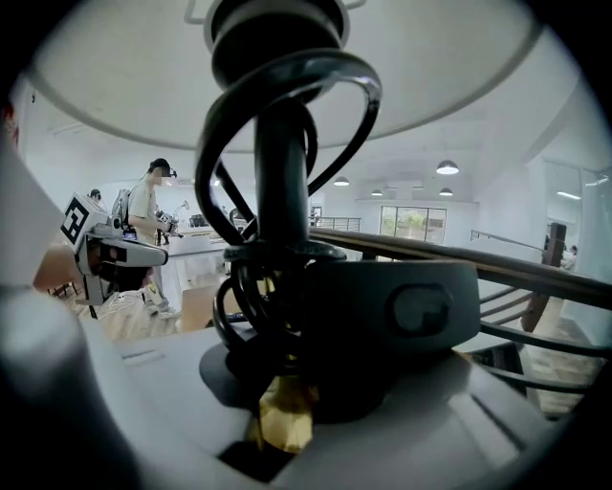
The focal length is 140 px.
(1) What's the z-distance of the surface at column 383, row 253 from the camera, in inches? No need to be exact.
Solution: Approximately 19 in
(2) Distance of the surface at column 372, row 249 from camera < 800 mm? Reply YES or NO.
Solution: YES
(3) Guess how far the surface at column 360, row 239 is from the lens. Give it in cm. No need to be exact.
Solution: Approximately 56 cm
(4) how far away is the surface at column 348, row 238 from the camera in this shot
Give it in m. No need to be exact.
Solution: Approximately 0.60 m
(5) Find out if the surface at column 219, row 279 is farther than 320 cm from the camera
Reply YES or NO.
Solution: NO
